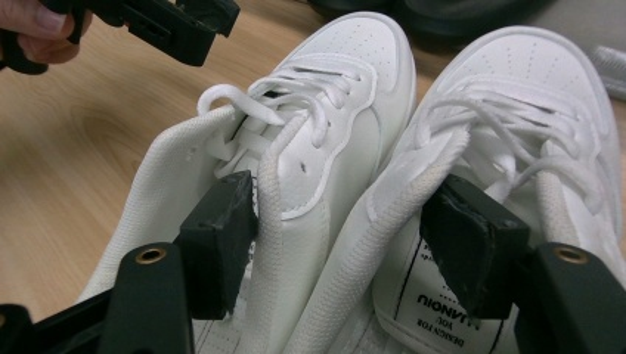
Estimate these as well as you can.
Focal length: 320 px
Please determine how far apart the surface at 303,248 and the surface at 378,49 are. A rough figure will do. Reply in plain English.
Straight-line distance, the surface at 303,248 to the surface at 378,49: 6 inches.
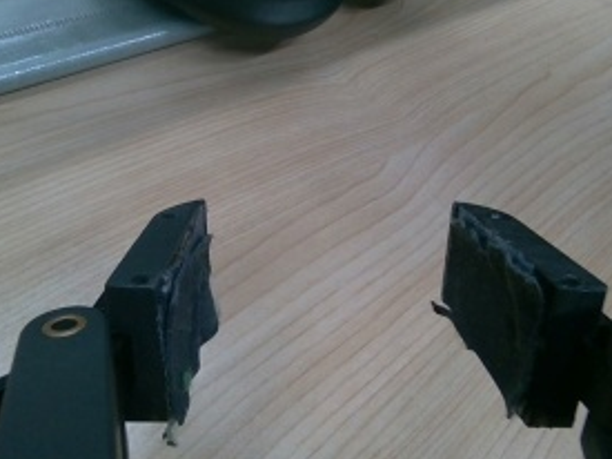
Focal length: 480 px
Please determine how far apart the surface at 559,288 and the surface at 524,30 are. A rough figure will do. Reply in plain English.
Straight-line distance, the surface at 559,288 to the surface at 524,30: 12 inches.
